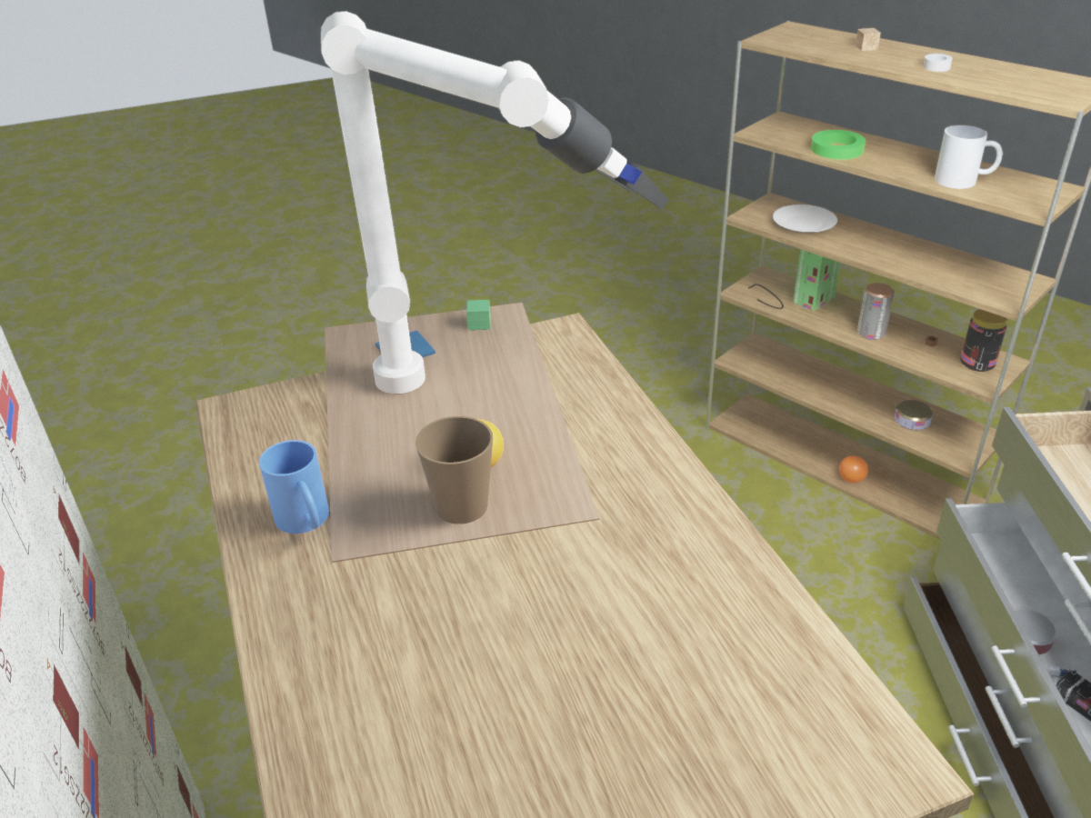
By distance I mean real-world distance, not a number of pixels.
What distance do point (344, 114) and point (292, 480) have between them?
0.434 m

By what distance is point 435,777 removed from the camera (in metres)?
0.891

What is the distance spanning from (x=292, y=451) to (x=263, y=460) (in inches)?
1.58

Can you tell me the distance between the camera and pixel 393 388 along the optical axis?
4.480 ft

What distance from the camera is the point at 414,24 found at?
16.077ft

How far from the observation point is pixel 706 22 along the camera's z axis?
374.3 cm

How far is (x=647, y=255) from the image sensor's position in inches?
142.44

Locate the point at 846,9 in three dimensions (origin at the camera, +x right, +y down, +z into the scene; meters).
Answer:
(1.031, -1.367, 3.344)

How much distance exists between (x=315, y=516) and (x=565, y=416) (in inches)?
14.91

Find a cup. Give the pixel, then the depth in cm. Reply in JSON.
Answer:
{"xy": [457, 480], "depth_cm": 110.4}

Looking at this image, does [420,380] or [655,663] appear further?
[420,380]

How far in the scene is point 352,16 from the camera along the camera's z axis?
3.672 ft

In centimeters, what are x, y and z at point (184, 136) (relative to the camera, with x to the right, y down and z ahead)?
(-176.2, -132.8, 476.4)

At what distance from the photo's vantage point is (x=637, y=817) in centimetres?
85.3

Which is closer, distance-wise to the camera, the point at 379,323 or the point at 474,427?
the point at 474,427

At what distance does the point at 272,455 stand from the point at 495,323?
483mm

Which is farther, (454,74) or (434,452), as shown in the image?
(434,452)

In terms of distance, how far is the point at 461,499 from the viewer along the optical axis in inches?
44.38
